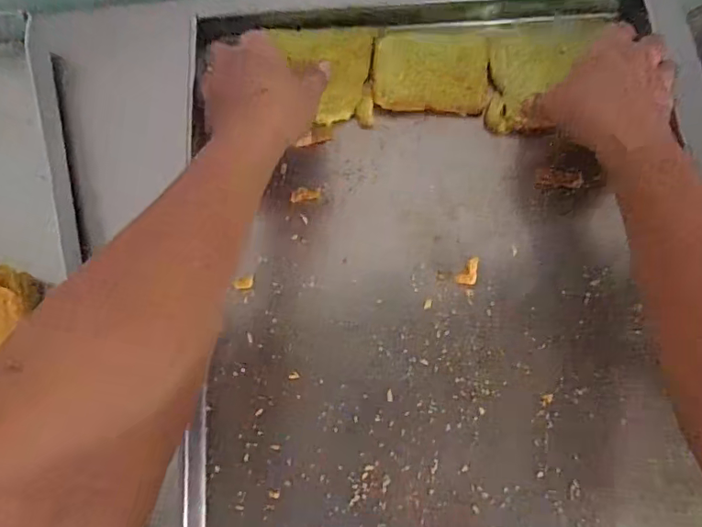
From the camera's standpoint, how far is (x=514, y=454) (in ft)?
1.237

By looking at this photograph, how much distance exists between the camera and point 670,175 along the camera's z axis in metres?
0.296

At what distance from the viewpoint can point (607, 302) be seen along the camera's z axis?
39.2 centimetres

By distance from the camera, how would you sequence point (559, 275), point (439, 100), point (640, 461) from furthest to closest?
1. point (439, 100)
2. point (559, 275)
3. point (640, 461)

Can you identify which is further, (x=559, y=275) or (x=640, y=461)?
(x=559, y=275)

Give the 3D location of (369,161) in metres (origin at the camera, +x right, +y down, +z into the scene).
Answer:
(0.017, -0.090, 0.449)

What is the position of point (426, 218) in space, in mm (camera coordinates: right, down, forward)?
(64, -38, 428)

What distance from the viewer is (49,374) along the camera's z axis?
197 mm

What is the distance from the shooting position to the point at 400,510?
14.65 inches

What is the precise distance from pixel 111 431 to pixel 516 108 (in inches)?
15.25

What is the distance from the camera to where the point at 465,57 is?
45.2 cm

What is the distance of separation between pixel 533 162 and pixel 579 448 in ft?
0.763

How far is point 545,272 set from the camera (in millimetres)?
408

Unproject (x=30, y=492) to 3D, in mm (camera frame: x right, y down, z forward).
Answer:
(-105, 75, 174)

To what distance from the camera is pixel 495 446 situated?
38.0 centimetres

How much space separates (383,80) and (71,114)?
0.296 meters

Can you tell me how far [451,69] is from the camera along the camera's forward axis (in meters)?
0.451

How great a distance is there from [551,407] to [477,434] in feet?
0.197

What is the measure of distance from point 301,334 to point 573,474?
22.9 centimetres

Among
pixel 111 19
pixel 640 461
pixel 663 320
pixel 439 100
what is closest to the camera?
pixel 663 320

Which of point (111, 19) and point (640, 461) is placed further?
point (111, 19)

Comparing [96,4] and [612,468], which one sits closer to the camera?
[612,468]

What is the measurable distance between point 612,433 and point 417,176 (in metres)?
0.253
